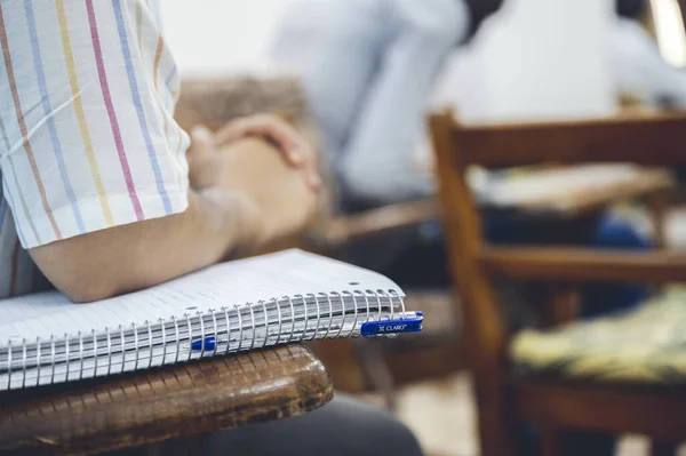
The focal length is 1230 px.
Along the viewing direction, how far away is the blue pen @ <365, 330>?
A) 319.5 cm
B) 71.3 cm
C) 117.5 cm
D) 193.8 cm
B
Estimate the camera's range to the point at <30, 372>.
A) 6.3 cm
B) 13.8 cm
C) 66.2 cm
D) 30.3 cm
C
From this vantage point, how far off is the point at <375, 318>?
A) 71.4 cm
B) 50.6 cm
A
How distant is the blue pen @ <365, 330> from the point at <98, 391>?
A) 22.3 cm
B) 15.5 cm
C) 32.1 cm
B
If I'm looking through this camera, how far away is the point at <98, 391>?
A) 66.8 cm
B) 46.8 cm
A
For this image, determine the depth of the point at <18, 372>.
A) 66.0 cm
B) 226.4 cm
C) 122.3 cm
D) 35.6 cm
A
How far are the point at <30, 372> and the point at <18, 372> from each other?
0.6 cm.
